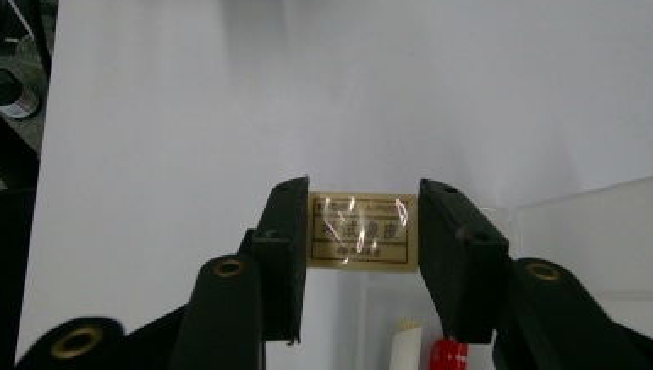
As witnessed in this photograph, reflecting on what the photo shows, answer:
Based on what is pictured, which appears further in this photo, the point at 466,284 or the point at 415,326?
the point at 415,326

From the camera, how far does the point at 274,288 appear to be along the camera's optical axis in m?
0.07

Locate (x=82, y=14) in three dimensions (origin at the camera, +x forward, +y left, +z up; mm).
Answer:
(238, 160, 112)

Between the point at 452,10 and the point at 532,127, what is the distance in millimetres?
98

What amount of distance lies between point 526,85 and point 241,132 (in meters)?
0.18

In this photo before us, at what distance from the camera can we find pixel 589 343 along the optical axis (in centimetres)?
5.2

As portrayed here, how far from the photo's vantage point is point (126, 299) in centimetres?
18.2

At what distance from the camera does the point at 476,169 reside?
213 mm

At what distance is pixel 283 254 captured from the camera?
0.07 m

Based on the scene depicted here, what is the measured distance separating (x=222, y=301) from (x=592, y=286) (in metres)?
0.15

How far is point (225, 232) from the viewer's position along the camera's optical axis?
0.639 ft

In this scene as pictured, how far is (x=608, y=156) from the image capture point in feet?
0.72

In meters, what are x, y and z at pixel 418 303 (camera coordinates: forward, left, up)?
(0.187, -0.047, -0.060)

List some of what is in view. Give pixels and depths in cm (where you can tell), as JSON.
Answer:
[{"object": "small eraser", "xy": [361, 232], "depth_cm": 9.7}, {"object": "white stick", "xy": [403, 352], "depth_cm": 16.7}, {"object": "red pen", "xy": [454, 359], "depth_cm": 16.9}, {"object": "clear plastic box", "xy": [603, 232]}]

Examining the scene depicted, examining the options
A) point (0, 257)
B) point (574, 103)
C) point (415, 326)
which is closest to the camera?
point (415, 326)

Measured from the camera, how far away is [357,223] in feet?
0.32

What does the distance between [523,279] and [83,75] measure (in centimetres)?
25.6

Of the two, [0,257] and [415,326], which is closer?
[415,326]
